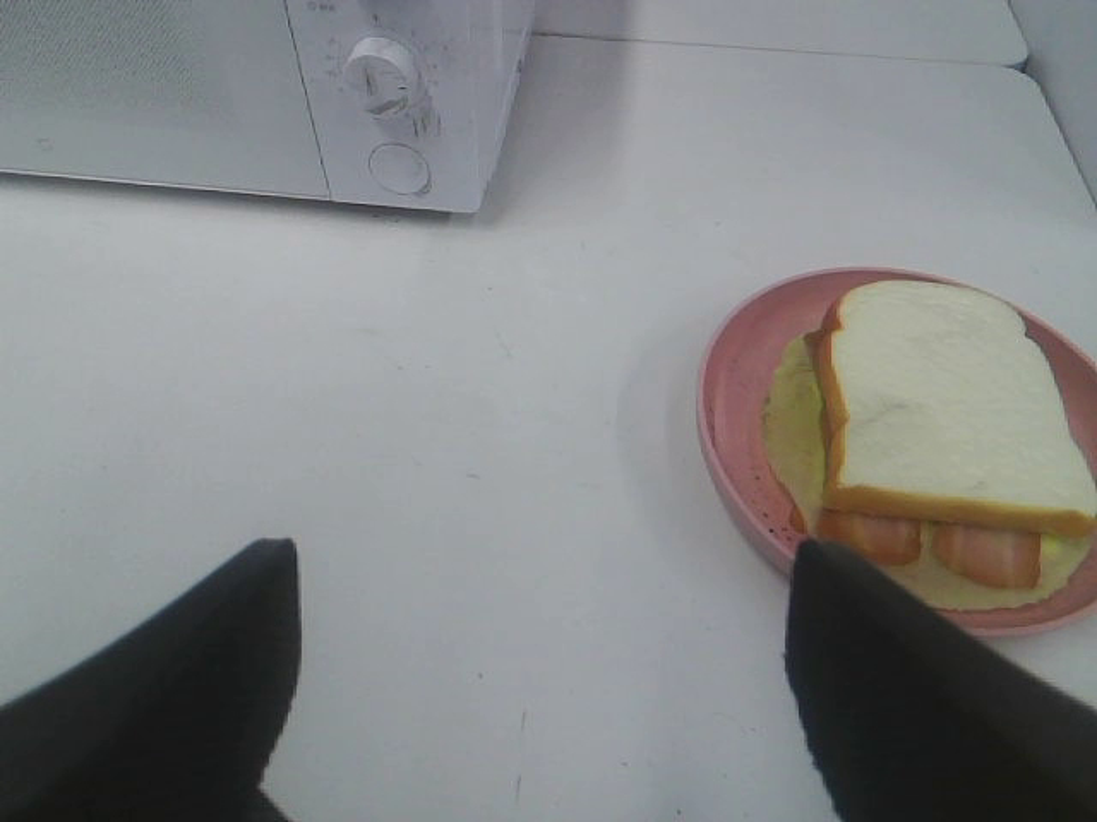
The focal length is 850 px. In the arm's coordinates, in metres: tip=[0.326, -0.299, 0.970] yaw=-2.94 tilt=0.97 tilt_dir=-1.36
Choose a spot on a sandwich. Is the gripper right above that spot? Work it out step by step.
Sandwich: pixel (945, 430)
Spot straight below the gripper: below the picture
Offset right in the picture ≈ 0.179 m
Offset up in the picture ≈ 0.154 m
Picture right, in the arm's axes = (cos(yaw), sin(yaw)) = (cos(-2.94), sin(-2.94)) = (-0.980, -0.200)
Picture up, in the arm's axes = (-sin(yaw), cos(yaw)) = (0.200, -0.980)
Move = offset right × picture right + offset up × picture up = 0.179 × (-0.980, -0.200) + 0.154 × (0.200, -0.980) = (-0.145, -0.187) m
New position = tip + move = (0.326, -0.299) + (-0.145, -0.187) = (0.181, -0.486) m
Distance to move = √((-0.145)² + (-0.187)²) = 0.237 m
Lined up (within 0.02 m)? 0.237 ≥ 0.02, so no
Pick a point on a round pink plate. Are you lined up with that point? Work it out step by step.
Round pink plate: pixel (731, 430)
Spot straight below the gripper: below the picture
Offset right in the picture ≈ 0.096 m
Offset up in the picture ≈ 0.178 m
Picture right, in the arm's axes = (cos(yaw), sin(yaw)) = (cos(-2.94), sin(-2.94)) = (-0.980, -0.200)
Picture up, in the arm's axes = (-sin(yaw), cos(yaw)) = (0.200, -0.980)
Move = offset right × picture right + offset up × picture up = 0.096 × (-0.980, -0.200) + 0.178 × (0.200, -0.980) = (-0.058, -0.194) m
New position = tip + move = (0.326, -0.299) + (-0.058, -0.194) = (0.268, -0.493) m
Distance to move = √((-0.058)² + (-0.194)²) = 0.202 m
Lined up (within 0.02 m)? 0.202 ≥ 0.02, so no
